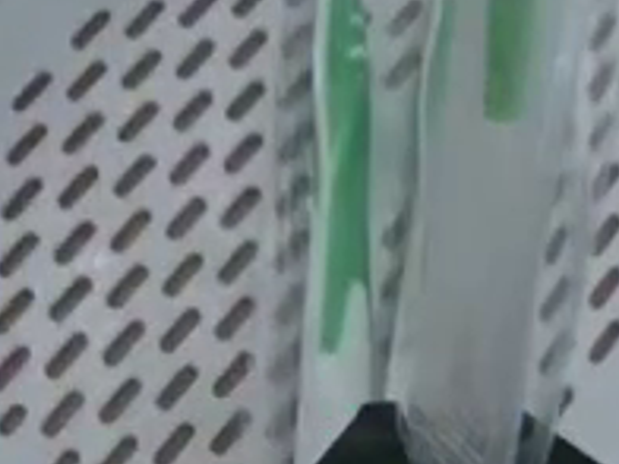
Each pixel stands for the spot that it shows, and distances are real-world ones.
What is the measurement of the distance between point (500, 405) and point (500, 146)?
0.254 feet

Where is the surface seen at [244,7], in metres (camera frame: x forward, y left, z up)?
(0.180, 0.011, 0.039)

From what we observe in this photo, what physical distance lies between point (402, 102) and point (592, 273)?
0.141 feet

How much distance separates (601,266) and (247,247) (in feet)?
0.20

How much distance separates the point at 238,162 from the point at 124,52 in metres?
0.03

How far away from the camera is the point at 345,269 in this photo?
0.538 ft

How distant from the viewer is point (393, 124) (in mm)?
169

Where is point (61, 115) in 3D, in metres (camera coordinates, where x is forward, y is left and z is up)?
(0.173, 0.041, 0.019)

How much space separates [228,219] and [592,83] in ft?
0.22

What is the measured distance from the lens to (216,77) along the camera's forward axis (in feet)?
0.58

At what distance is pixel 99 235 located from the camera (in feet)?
0.56

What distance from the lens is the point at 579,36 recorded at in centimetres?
17.8

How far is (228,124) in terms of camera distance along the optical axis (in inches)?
6.87

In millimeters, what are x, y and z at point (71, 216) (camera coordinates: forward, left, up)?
(170, 39, 3)

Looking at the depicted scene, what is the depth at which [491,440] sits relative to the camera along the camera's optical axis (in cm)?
9.4

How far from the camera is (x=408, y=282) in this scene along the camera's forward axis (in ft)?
0.53

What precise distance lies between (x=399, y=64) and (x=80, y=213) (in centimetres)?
5.8

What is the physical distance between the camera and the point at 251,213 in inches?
6.78
